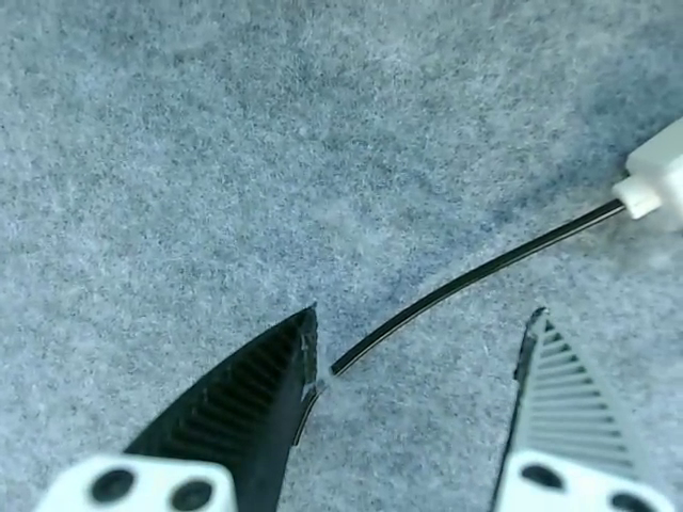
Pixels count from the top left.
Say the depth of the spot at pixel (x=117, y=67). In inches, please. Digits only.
6.5
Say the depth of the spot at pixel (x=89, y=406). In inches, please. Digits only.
7.7
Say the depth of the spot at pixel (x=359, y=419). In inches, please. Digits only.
6.8
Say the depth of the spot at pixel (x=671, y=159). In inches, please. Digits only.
4.6
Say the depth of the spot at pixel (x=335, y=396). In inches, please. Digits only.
6.8
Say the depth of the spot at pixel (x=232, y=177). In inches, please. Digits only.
6.5
